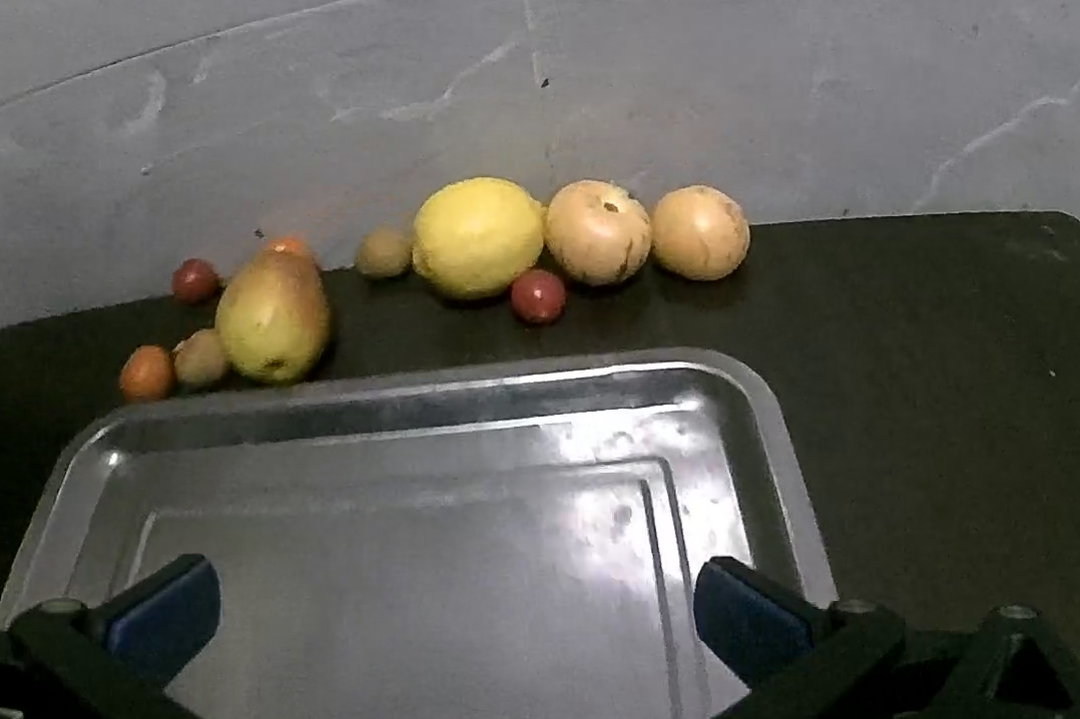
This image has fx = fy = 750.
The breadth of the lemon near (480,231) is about 2.2in.
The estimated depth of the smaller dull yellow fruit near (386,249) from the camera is 14.0in.
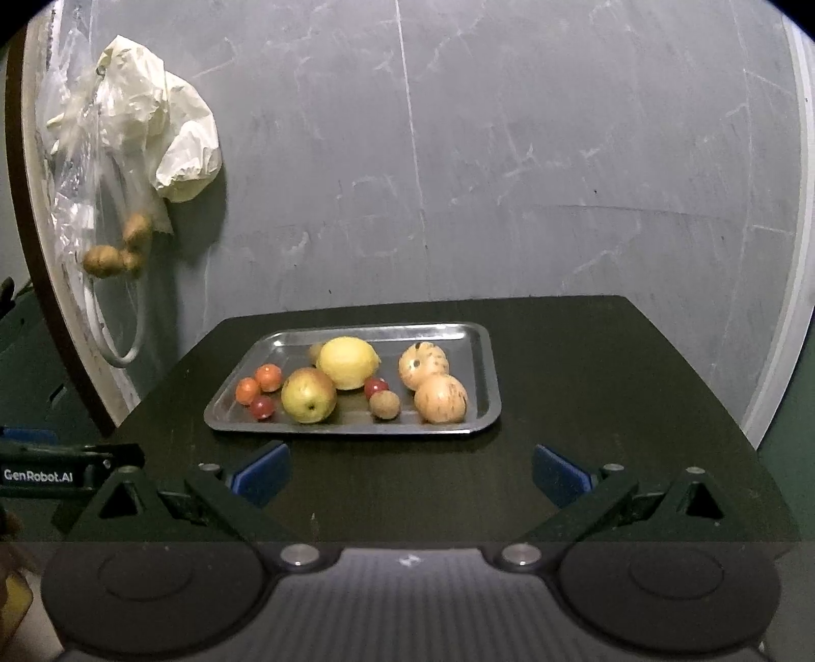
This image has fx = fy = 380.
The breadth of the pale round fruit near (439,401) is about 2.1in.
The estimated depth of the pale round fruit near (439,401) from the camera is 14.2in.
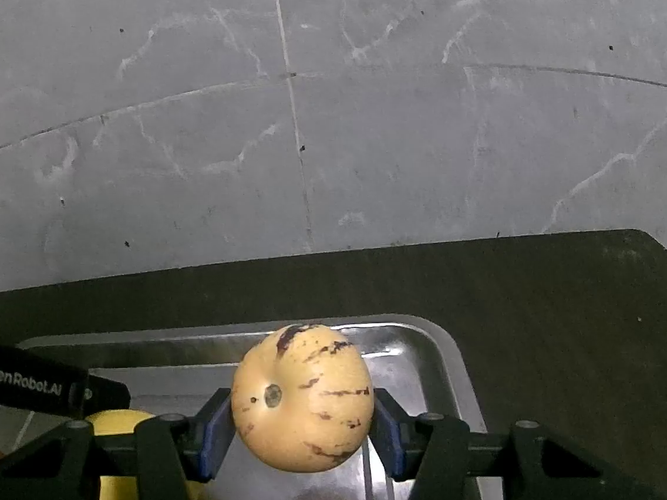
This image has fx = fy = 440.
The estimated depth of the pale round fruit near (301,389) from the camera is 4.7in.
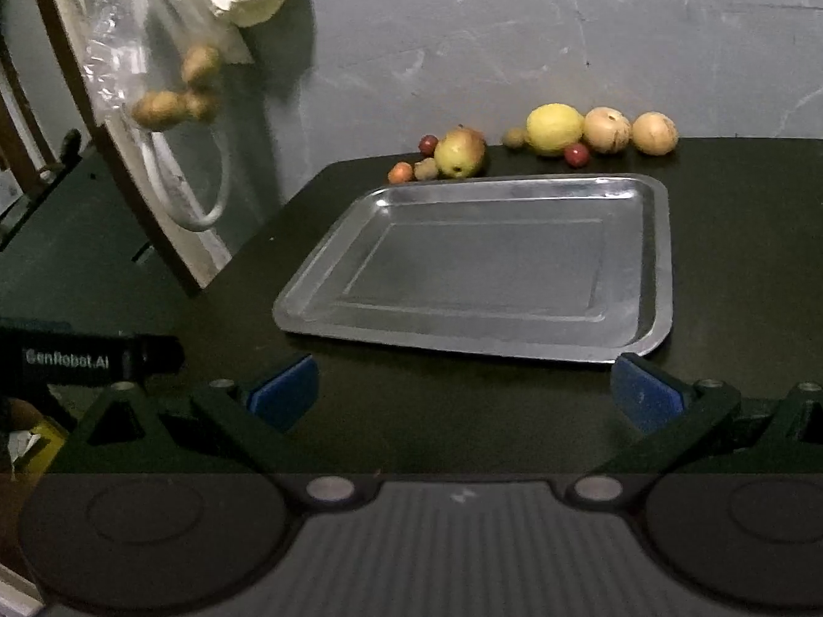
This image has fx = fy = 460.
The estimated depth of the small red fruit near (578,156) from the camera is 16.5in.
